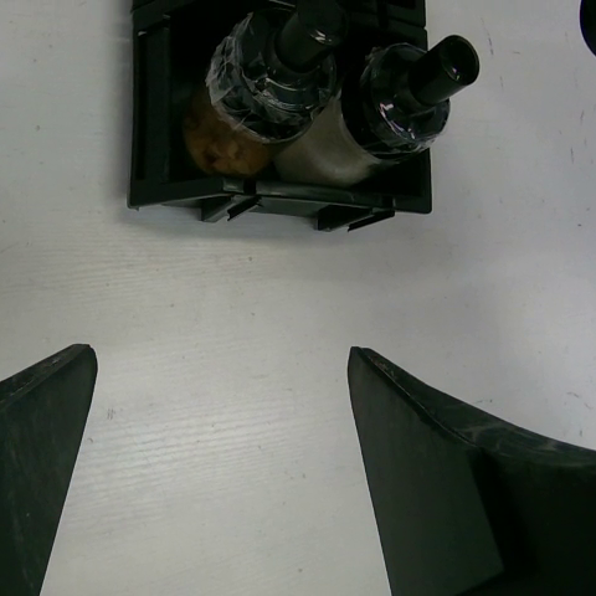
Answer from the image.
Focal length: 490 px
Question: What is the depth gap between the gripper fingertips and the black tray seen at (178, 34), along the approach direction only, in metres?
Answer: ~0.232m

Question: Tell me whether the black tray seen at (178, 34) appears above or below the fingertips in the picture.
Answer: above

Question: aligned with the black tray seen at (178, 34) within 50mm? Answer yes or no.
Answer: yes

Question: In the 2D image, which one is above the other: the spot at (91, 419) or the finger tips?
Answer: the finger tips

